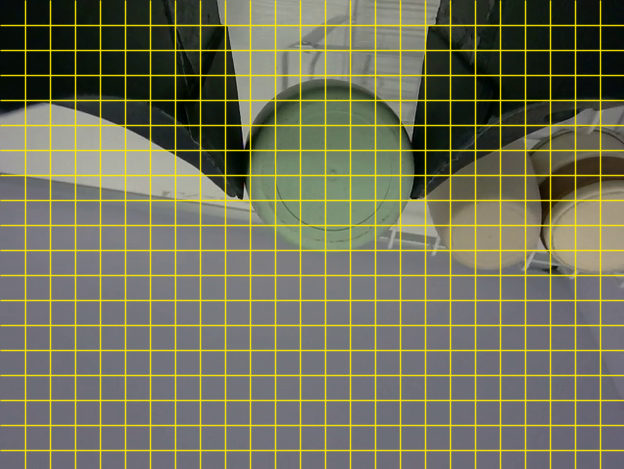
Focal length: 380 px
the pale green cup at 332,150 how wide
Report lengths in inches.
2 in.
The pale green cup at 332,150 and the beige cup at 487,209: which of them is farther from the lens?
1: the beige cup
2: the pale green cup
1
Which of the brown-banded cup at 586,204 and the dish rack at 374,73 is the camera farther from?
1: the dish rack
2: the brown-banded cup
1
